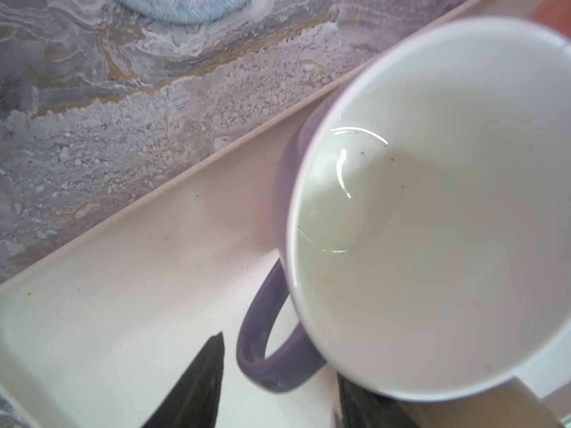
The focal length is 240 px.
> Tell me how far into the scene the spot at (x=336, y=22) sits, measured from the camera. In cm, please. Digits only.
12.8
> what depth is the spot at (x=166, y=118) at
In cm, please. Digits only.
12.7
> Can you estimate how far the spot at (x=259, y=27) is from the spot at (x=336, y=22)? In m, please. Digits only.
0.042
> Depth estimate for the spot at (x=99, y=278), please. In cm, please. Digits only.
13.4
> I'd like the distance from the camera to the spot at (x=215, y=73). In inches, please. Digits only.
4.9
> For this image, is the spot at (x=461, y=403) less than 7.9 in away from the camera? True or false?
true
